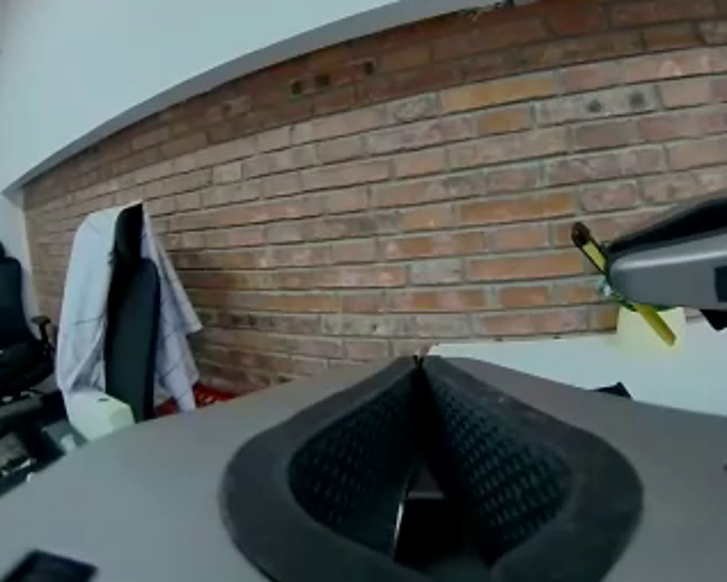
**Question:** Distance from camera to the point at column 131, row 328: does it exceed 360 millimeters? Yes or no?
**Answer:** yes

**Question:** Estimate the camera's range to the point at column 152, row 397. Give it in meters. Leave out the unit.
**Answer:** 0.80

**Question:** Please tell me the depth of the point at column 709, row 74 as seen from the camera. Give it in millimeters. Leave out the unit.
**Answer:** 374

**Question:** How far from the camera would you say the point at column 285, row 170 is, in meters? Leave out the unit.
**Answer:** 0.82

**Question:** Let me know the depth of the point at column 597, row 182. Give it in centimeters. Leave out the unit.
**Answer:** 54

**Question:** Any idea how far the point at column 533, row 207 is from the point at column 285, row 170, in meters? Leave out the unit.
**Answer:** 0.59

